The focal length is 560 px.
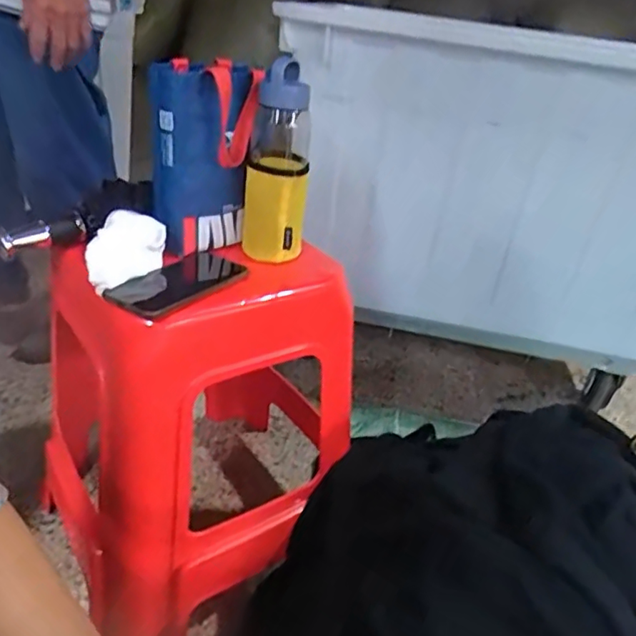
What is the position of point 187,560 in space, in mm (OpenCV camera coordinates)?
(-159, 296, 689)

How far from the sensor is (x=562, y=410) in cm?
77.1

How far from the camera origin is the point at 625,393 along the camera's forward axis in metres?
1.319

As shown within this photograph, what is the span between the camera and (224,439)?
1099mm

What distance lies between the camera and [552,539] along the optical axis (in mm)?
547

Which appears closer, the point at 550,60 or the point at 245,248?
the point at 245,248

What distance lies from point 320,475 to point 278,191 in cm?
40.0

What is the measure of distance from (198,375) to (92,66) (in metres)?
0.649

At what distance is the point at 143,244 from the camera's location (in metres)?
0.626

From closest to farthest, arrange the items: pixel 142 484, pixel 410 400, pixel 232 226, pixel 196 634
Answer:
pixel 142 484, pixel 232 226, pixel 196 634, pixel 410 400

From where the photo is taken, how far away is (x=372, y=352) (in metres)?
1.413

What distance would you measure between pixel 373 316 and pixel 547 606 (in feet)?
2.491

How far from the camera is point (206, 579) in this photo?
0.718 metres

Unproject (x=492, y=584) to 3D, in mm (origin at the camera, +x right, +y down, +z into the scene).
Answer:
(170, 261, 553)

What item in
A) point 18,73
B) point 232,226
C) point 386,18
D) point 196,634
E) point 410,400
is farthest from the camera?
point 386,18

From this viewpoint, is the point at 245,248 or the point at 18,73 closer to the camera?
the point at 245,248

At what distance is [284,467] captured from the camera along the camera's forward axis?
105.6cm

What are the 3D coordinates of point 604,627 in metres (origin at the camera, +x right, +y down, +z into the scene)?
(0.258, 0.278, 0.507)

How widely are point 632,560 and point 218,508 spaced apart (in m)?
0.638

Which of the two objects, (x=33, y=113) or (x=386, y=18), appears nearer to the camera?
(x=33, y=113)

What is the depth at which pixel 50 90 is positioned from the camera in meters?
0.946

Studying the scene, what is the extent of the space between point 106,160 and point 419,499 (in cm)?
82.0

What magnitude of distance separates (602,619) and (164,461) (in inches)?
17.96
